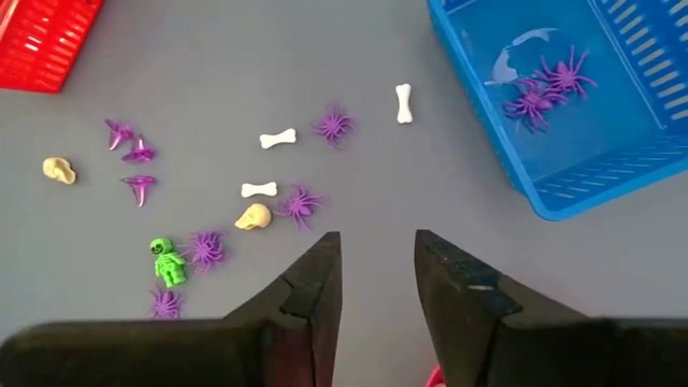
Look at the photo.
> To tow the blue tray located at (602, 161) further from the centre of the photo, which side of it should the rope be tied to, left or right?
Right
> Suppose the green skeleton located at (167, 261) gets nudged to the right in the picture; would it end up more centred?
Yes
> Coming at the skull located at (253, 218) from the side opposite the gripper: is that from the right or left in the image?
Left
